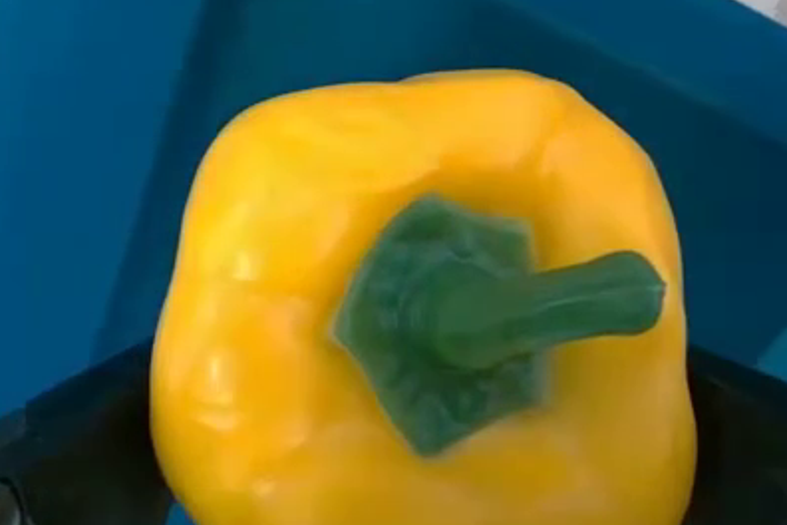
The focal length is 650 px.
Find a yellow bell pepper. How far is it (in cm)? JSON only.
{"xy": [424, 321], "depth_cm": 7.0}
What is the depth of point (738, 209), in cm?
15.6
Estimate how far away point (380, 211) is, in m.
0.07
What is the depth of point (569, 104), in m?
0.08
